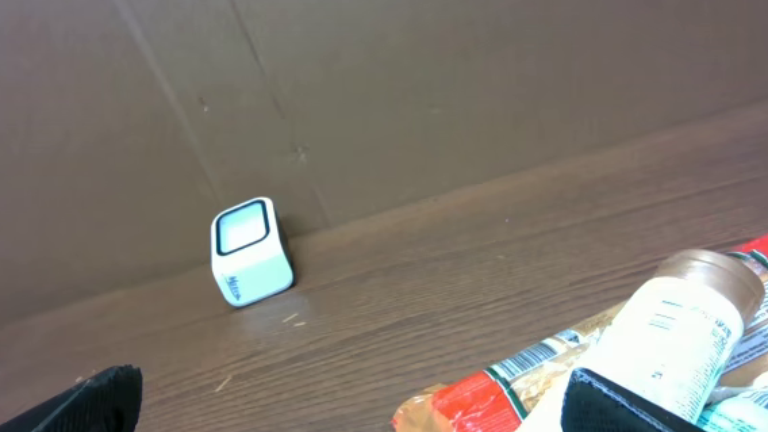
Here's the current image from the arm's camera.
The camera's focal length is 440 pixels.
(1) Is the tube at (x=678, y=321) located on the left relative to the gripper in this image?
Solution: nope
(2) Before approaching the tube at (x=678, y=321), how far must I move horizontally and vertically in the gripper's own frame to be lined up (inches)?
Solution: Right 6.6 inches / down 2.5 inches.
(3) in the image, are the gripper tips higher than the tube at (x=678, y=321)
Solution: Nope.
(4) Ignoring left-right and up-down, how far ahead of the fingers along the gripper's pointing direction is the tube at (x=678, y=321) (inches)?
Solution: Approx. 4.4 inches.
